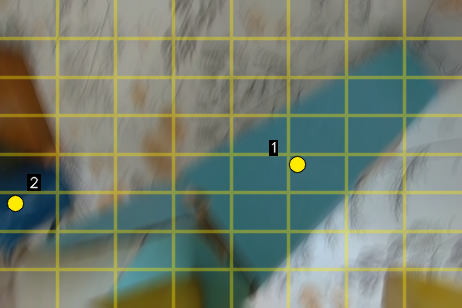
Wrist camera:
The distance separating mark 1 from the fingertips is 0.032 meters.
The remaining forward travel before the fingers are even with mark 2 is 0.277 meters.
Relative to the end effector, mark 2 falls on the left.
